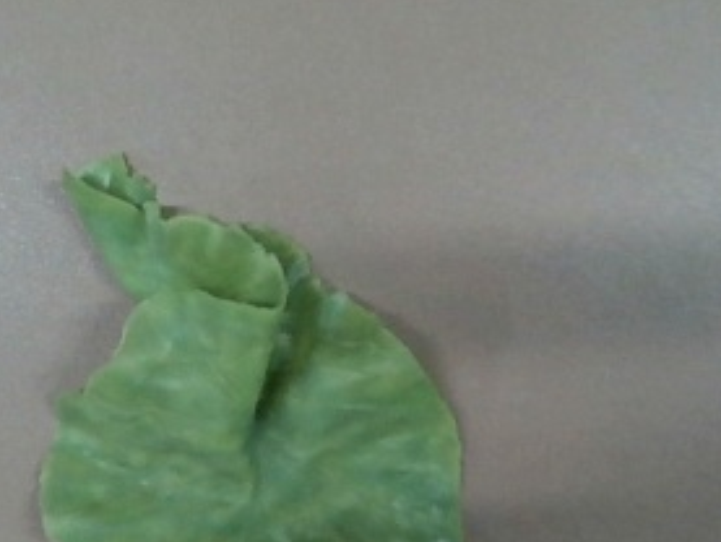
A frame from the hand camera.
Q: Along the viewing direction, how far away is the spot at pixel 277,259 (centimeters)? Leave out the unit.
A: 25.9
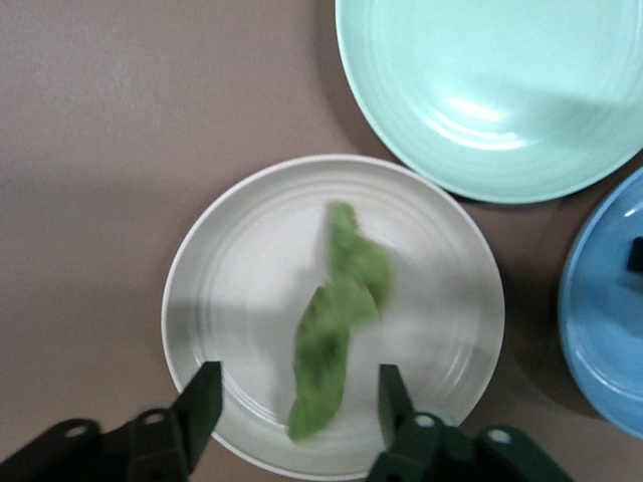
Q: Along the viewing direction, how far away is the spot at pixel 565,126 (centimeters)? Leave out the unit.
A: 22.3
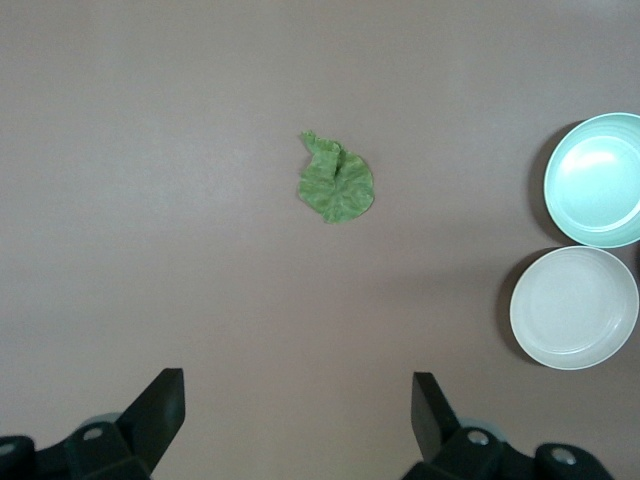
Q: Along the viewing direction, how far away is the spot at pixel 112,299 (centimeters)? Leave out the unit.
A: 62.3
